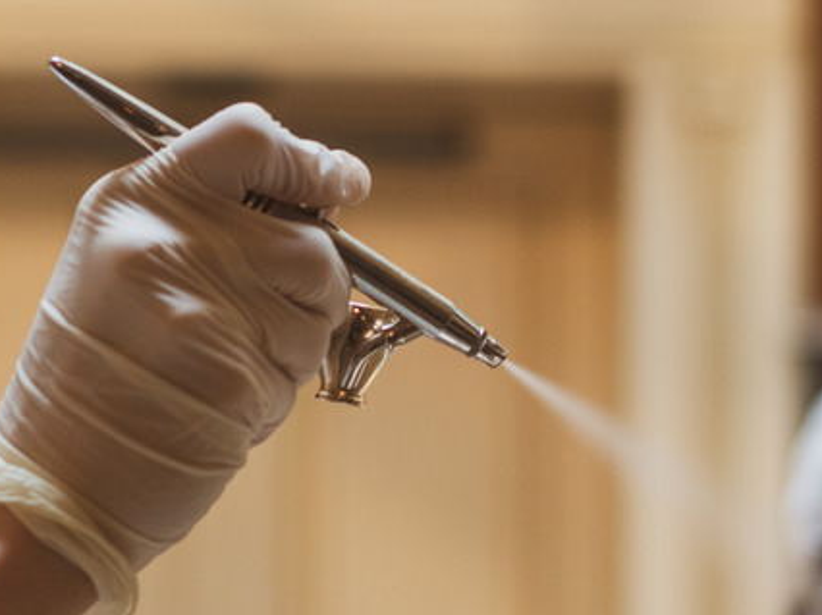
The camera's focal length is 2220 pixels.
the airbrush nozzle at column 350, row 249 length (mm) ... 179
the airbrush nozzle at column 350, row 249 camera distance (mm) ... 740
